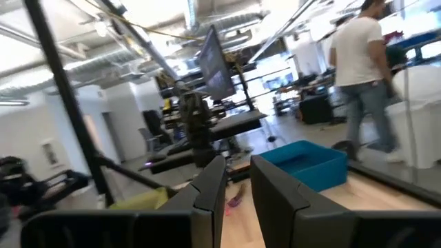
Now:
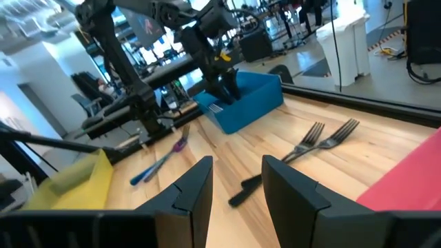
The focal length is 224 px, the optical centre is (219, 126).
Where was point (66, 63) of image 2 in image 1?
[141, 101]
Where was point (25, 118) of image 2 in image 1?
[98, 140]
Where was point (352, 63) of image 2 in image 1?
[430, 145]
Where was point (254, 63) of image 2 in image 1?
[313, 127]
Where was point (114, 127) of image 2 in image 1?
[172, 167]
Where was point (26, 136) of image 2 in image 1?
[110, 162]
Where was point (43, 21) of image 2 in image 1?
[135, 66]
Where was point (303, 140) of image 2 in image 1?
hidden
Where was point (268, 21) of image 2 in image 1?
[331, 88]
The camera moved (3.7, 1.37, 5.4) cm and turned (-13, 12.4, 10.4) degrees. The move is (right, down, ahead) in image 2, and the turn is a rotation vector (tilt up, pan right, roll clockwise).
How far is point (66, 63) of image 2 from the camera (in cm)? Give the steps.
In image 1: (141, 101)
Lens distortion: small
Corrected for the turn = (141, 101) rotated by (13, -12.4, -10.4) degrees = (67, 64)
Parallax in x = 67 - 66 = 1 px, too small to triangulate
Depth by eye: about 482.4 cm
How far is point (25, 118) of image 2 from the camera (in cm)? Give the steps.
In image 1: (98, 140)
Lens distortion: small
Corrected for the turn = (98, 140) rotated by (13, -12.4, -10.4) degrees = (27, 117)
Parallax in x = 27 - 25 = 2 px, too small to triangulate
Depth by eye: about 452.0 cm
